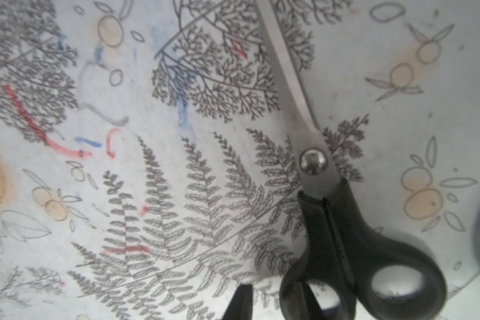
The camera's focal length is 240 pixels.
As viewed from the wrist camera, by how much is the scissors at (346, 253) above or below the gripper's line, in cm? No need to be exact. Reply in plain English.
That's 2cm up, gripper frame.
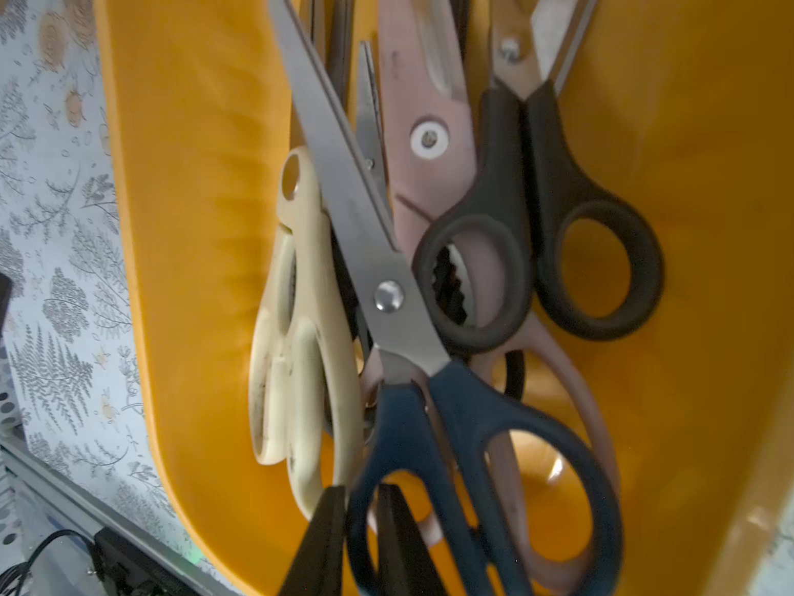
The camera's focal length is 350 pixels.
As viewed from the wrist camera, by how much is the scissors at (540, 195) above or below the gripper's line, in cm? No need to be exact. Reply in plain English.
That's 7cm up, gripper frame.
